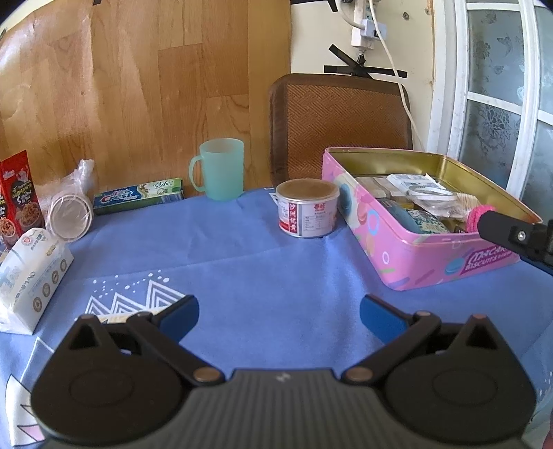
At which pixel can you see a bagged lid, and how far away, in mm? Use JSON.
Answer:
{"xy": [71, 214], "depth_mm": 346}

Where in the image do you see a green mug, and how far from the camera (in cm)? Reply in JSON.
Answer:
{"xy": [221, 169], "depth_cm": 44.6}

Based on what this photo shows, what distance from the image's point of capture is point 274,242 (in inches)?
13.26

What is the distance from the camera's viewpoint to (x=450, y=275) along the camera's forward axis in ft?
0.83

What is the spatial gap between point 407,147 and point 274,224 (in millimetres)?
466

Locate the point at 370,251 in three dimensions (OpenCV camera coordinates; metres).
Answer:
(0.104, 0.019, 0.295)

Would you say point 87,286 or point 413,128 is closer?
point 87,286

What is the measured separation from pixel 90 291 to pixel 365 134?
0.61m

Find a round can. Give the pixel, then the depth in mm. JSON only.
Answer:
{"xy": [308, 212], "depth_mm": 327}

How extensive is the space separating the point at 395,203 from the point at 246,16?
1.521 feet

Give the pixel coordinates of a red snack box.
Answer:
(19, 193)

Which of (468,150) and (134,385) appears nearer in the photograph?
(134,385)

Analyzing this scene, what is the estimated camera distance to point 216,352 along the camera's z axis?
200 mm

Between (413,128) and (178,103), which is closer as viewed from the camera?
(178,103)

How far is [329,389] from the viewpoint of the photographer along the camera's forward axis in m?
0.05

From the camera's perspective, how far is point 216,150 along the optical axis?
1.423 feet

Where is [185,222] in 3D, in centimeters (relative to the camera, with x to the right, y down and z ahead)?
(-15.8, -2.1, 39.5)

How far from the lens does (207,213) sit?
0.42 metres

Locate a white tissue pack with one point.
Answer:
[31, 273]

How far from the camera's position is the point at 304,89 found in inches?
18.80

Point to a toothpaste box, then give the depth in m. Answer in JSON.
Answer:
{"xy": [138, 195], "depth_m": 0.453}

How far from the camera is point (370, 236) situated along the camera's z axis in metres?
0.29

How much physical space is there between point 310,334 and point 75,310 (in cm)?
27.1
